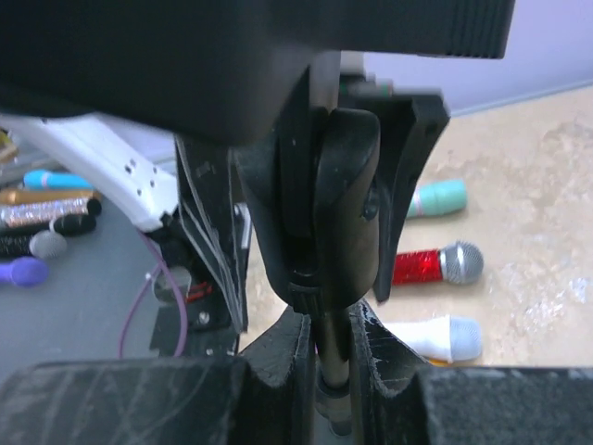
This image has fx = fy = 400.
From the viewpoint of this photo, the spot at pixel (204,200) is 19.8 centimeters away.
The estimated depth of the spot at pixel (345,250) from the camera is 8.3 centimeters.
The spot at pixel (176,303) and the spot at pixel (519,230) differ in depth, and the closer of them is the spot at pixel (519,230).
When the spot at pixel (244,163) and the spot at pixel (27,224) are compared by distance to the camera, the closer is the spot at pixel (244,163).
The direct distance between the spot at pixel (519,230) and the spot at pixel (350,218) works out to 49.7 centimeters.
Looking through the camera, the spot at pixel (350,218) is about 7.9 centimeters away.
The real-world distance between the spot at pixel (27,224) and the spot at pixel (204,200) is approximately 74.7 centimeters.
